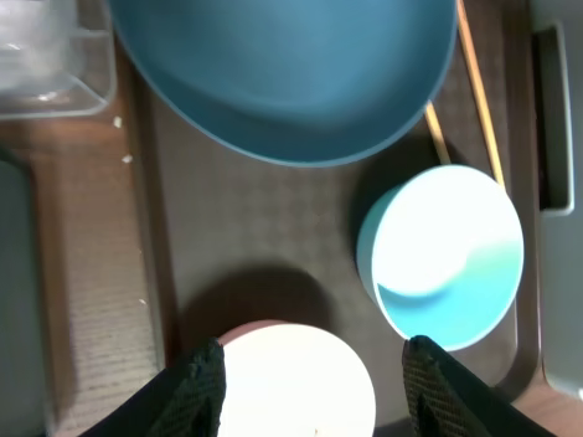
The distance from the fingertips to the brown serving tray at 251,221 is 17.2 centimeters.
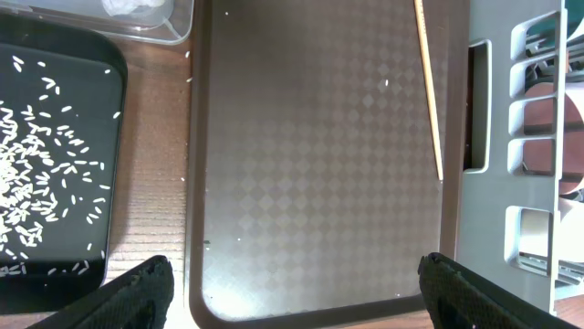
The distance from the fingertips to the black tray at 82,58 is 23.6 centimeters.
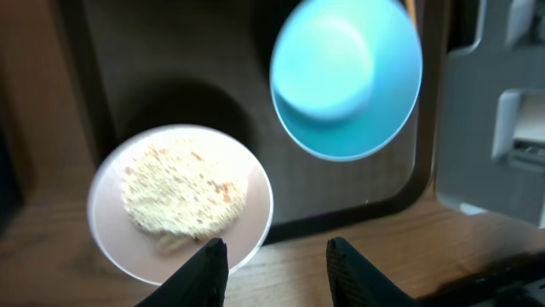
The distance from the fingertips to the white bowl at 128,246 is 15.3 centimeters.
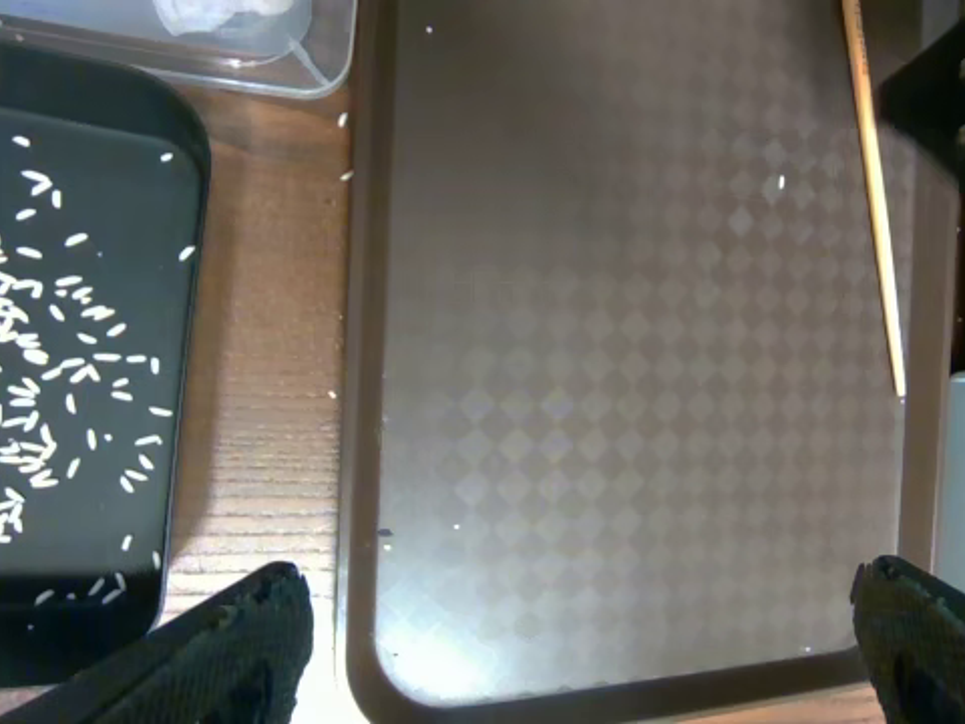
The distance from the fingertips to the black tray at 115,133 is 23.6 centimeters.
